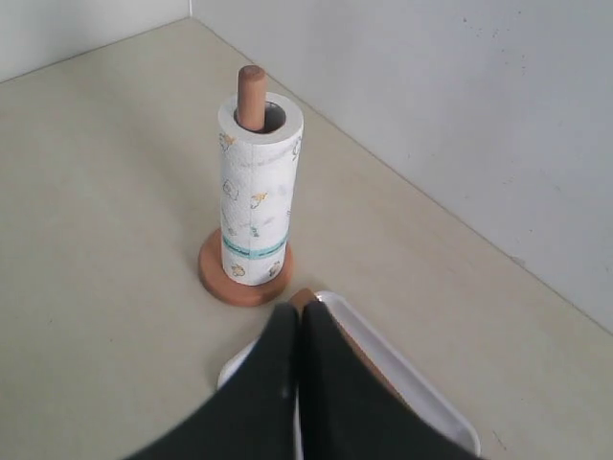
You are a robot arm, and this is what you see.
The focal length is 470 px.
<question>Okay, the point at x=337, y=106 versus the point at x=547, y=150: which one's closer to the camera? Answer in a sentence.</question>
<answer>It's the point at x=547, y=150.</answer>
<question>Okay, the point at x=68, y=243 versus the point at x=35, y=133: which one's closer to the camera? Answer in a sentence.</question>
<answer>It's the point at x=68, y=243.</answer>
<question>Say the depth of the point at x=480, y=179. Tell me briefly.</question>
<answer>Somewhere near 27.1 inches.</answer>
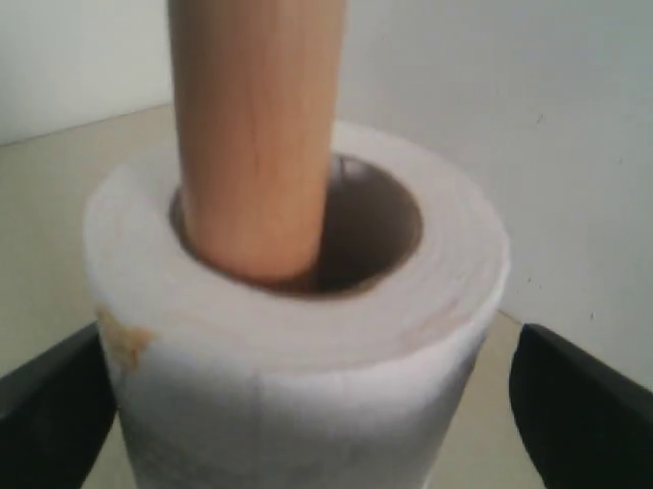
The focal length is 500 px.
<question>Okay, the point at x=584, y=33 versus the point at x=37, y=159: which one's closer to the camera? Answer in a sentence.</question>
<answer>It's the point at x=584, y=33.</answer>
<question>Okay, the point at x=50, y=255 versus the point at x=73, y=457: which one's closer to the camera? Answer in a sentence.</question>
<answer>It's the point at x=73, y=457.</answer>
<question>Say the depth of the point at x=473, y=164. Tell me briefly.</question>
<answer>Somewhere near 17.0 inches.</answer>
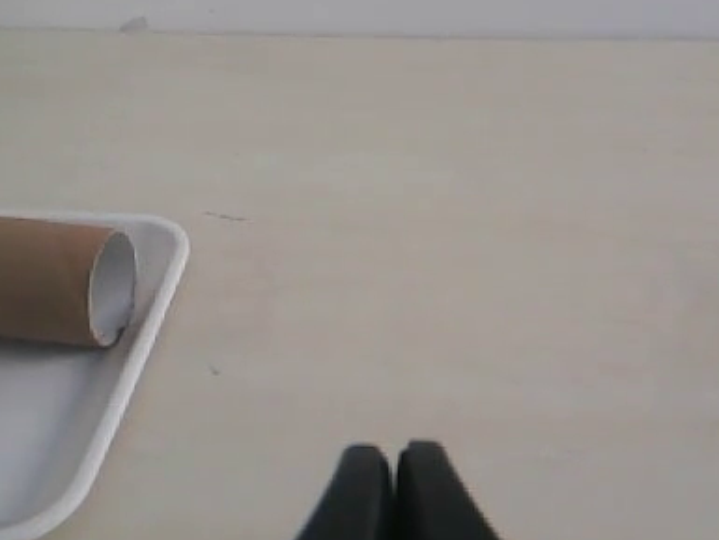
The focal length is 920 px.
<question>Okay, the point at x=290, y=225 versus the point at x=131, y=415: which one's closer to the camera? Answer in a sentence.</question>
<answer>It's the point at x=131, y=415.</answer>
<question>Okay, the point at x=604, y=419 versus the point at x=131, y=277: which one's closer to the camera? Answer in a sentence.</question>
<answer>It's the point at x=604, y=419.</answer>
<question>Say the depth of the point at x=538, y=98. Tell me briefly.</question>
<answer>Somewhere near 23.1 inches.</answer>
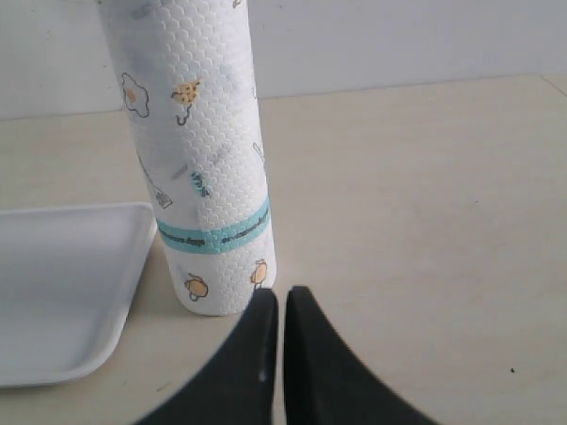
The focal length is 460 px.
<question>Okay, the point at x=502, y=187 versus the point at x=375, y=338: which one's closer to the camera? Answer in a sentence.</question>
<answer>It's the point at x=375, y=338.</answer>
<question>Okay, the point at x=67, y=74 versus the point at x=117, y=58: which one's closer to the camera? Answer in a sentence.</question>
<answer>It's the point at x=117, y=58.</answer>
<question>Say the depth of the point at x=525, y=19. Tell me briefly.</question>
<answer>Somewhere near 24.1 inches.</answer>
